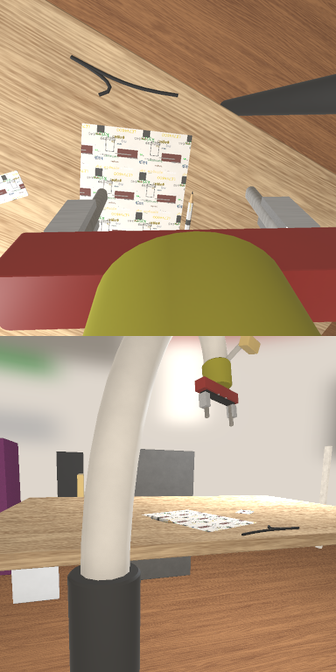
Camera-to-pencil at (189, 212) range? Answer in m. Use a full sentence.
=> The depth of the pencil at (189, 212) is 0.454 m.
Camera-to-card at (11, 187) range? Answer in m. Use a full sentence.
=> The depth of the card at (11, 187) is 0.428 m.
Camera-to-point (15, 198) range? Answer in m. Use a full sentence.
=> The depth of point (15, 198) is 0.434 m.
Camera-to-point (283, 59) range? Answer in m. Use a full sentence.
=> The depth of point (283, 59) is 1.228 m.
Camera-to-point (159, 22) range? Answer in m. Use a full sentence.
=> The depth of point (159, 22) is 1.147 m.
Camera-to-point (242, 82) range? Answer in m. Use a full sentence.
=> The depth of point (242, 82) is 1.241 m.
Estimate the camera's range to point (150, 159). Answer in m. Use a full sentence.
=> The camera sees point (150, 159) at a depth of 0.434 m.
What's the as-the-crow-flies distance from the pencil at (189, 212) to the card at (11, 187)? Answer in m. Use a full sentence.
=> Measured in 3D, the distance from the pencil at (189, 212) to the card at (11, 187) is 0.353 m.
